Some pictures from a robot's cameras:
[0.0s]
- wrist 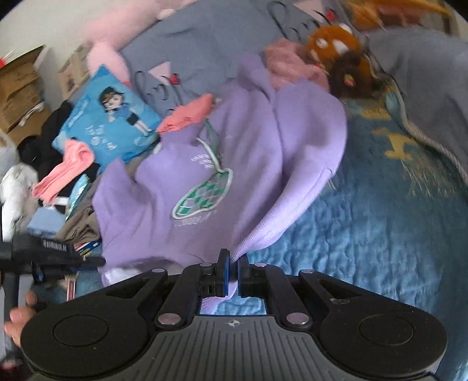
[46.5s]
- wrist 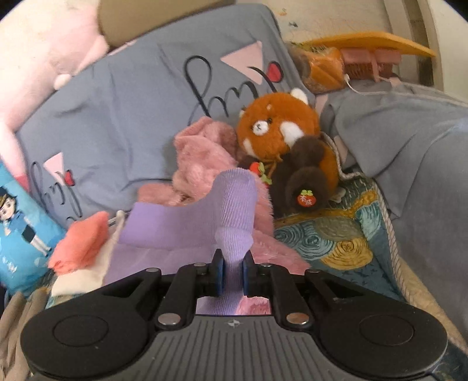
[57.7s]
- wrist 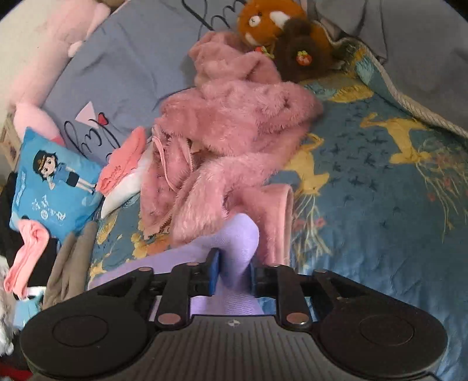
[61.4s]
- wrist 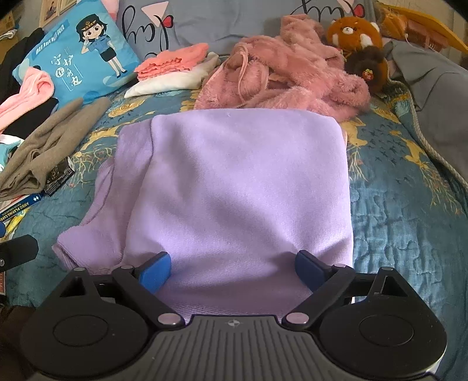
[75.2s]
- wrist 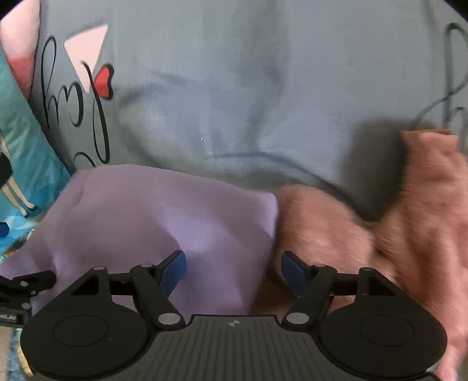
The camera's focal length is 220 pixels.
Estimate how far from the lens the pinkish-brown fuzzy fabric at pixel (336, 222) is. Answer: 15.9cm
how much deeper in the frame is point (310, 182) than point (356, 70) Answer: 6.8cm
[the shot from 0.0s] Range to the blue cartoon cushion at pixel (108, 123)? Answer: 68.7cm
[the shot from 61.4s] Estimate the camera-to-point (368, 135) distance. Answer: 28.7cm
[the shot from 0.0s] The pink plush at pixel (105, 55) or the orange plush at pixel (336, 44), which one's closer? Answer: the orange plush
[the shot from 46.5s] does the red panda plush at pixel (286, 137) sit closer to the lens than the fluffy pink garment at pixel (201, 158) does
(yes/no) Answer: yes
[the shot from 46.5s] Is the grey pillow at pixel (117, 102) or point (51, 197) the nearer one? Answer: the grey pillow at pixel (117, 102)
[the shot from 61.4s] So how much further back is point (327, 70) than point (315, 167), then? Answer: 11.9cm
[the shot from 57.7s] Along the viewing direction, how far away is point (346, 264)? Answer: 15.4cm
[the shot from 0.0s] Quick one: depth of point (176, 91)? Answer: 73.8cm
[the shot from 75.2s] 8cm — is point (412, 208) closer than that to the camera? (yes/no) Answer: no
